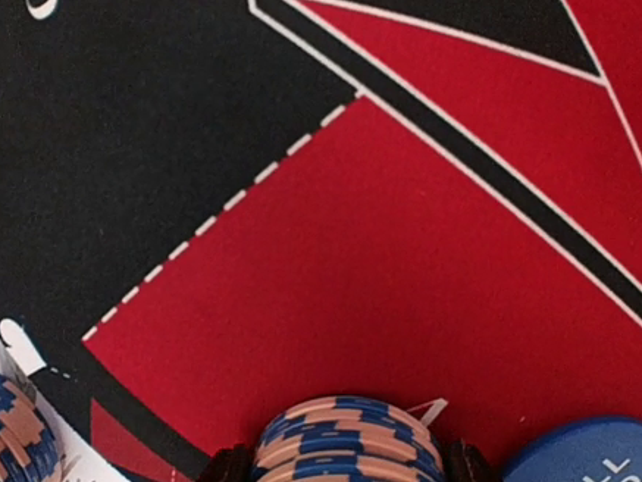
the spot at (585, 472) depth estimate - 90 millimetres
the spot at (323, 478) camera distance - 75 millimetres
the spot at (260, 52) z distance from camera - 82 millimetres
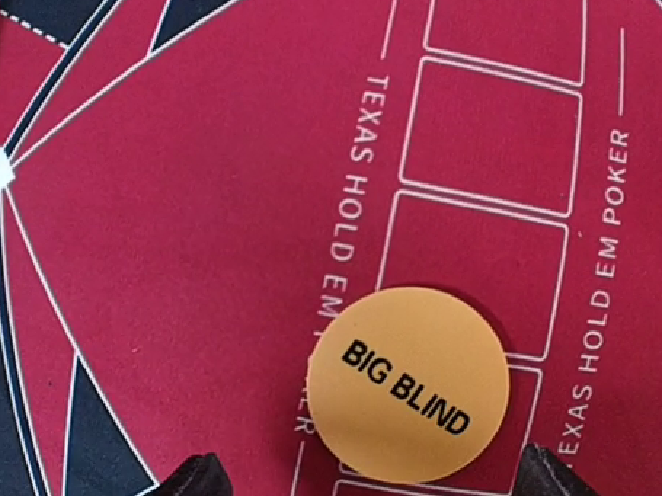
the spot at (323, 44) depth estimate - 125 millimetres
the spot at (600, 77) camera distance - 118 millimetres
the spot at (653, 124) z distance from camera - 116 millimetres
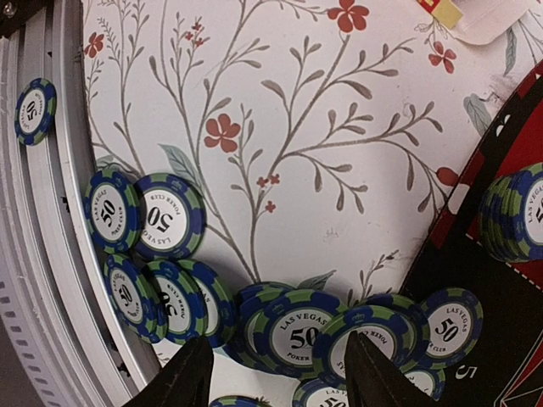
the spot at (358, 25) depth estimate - 106 millimetres
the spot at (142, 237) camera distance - 118 millimetres
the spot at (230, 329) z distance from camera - 103 millimetres
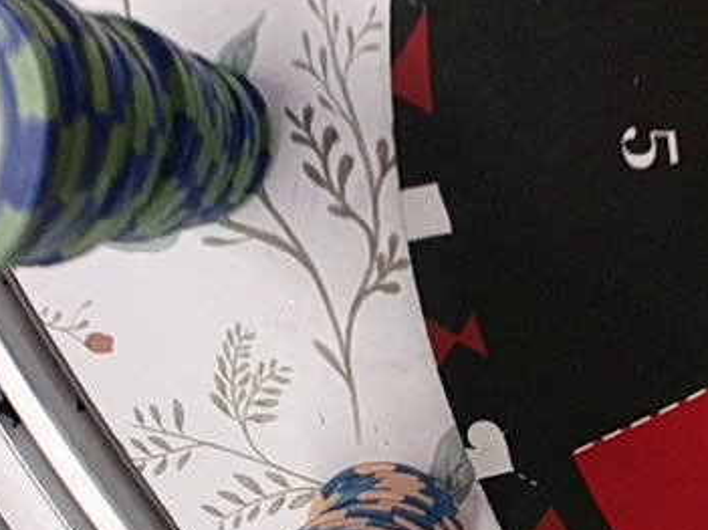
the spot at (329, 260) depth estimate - 160 millimetres
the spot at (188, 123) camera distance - 107 millimetres
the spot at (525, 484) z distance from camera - 156 millimetres
